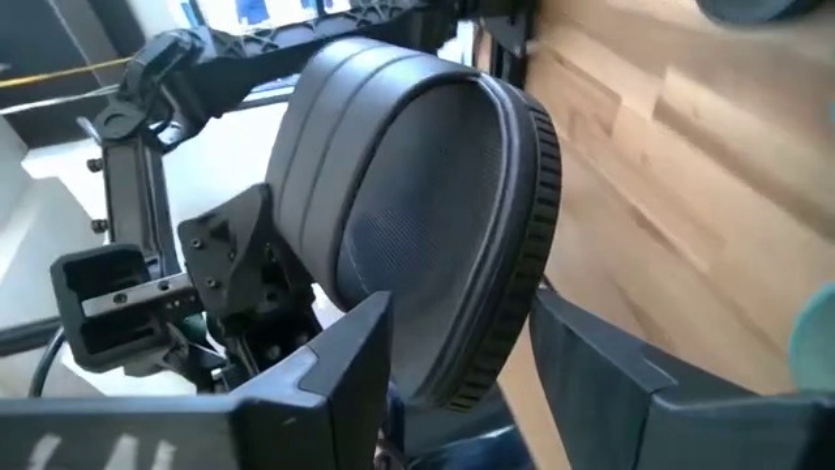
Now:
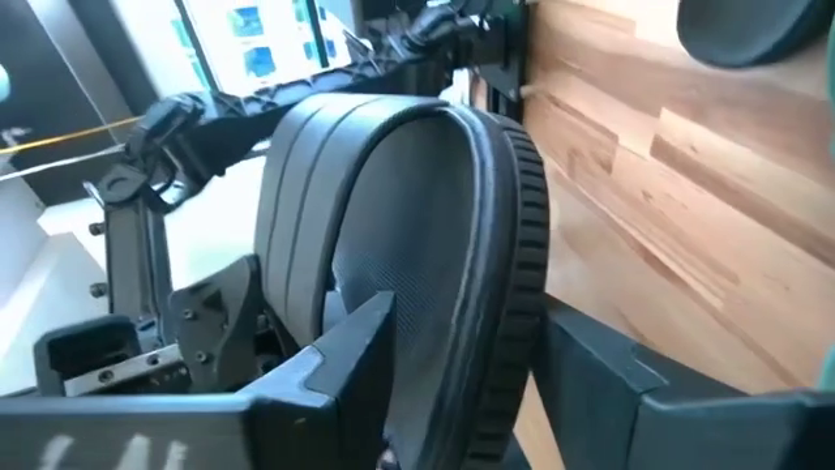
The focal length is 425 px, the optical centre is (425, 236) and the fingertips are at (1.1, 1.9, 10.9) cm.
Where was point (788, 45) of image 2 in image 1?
[804, 3]
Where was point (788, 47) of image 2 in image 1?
[804, 6]
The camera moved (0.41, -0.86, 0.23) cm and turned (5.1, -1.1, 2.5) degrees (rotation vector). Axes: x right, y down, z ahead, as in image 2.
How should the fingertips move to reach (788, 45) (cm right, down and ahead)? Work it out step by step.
In image 1: (804, 3)
Lens distortion: small
With the camera's turn undone = (804, 3) rotated by (-5.1, 1.1, -2.5) degrees = (792, 31)
Parallax in y = 31 - 45 = -14 px
Pixels from centre = 31 - 236 = -205 px
Depth = (focal length * move down - pixels from centre * move ahead) / parallax = (425 * (-0.86) - (-205) * 0.23) / (-14) = (-365.5 - (-47.15)) / (-14) = -318.35 / (-14) = 22.7 cm
Right of the camera ~ 19.6 cm
Down from the camera ~ -10.4 cm
Offset = (right, down, depth) - fingertips = (19.6, -10.4, 22.7) - (1.1, 1.9, 10.9) = (18.5, -12.3, 11.8) cm
Is that point where the fingertips would close? no
